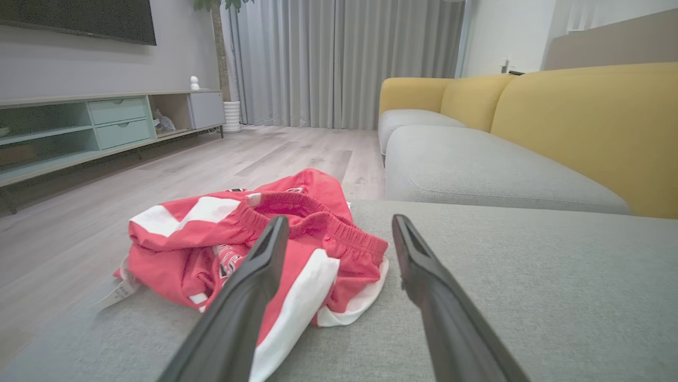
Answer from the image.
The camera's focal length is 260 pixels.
Of the surface at (368, 46) and the surface at (502, 121), the lower depth value goes to the surface at (502, 121).
Between the surface at (408, 336) and the surface at (134, 157), the one lying at greater depth is the surface at (134, 157).
From the viewpoint of this photo, the surface at (157, 365) is 19 cm away.
From where the picture was taken, the surface at (335, 252) is about 24 cm away.
The estimated distance from the surface at (368, 46) to the surface at (134, 157) is 289 cm.
